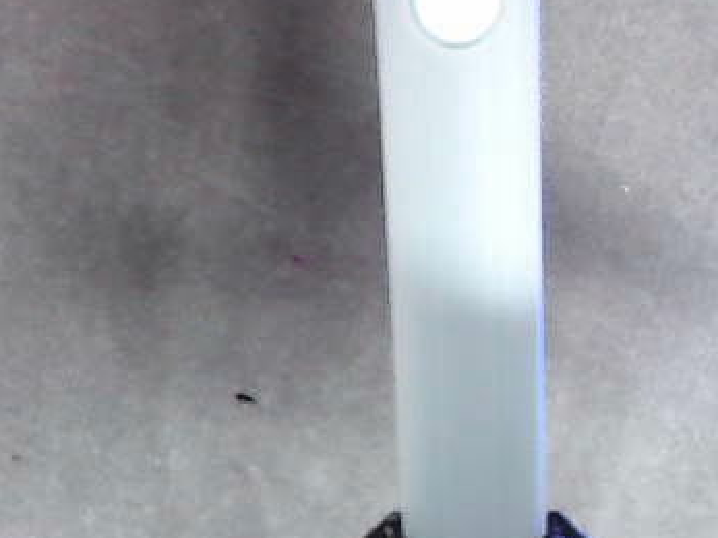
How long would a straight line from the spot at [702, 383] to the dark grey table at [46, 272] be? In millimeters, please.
185
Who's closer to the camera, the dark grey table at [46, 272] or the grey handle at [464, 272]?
grey handle
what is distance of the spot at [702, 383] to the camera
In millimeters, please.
221
